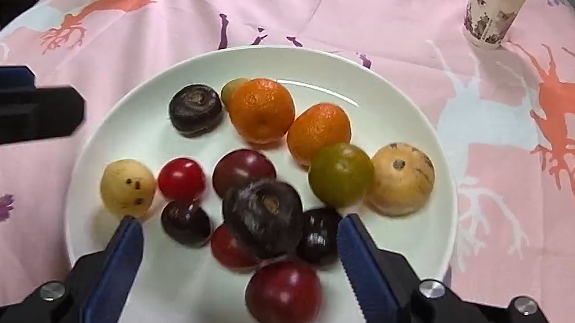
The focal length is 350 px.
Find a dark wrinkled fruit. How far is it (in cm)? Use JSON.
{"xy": [264, 217], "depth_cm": 16.6}
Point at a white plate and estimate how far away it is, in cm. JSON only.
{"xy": [432, 147], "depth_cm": 21.1}
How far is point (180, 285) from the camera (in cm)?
19.6
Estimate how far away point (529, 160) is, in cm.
21.6
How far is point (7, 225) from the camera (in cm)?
23.7
